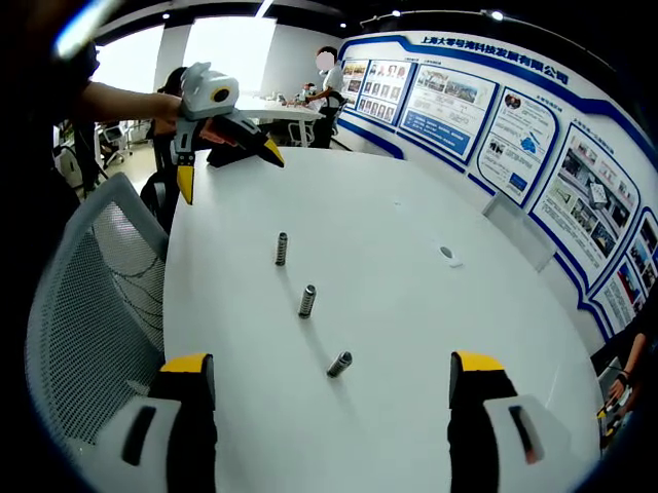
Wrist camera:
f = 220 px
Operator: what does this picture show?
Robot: a wide-angle gripper view of three small metal springs on a white table in an office.
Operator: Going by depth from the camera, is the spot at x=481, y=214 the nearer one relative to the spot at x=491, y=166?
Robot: yes
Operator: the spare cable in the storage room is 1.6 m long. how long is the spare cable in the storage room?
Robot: the spare cable is 1.6 m long.
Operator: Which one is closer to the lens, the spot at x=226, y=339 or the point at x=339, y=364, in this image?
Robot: The point at x=339, y=364 sits closer.
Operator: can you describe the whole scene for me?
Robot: three small metal springs stand in a rough line on a big white table, with the gripper's yellow-tipped fingers at the bottom of the view. another yellow-tipped gripper is held over the table at the upper left. behind it there's a bright office with people in the background and a wall of blue and white posters on the right.
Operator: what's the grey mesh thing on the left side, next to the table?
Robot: the back of a chair
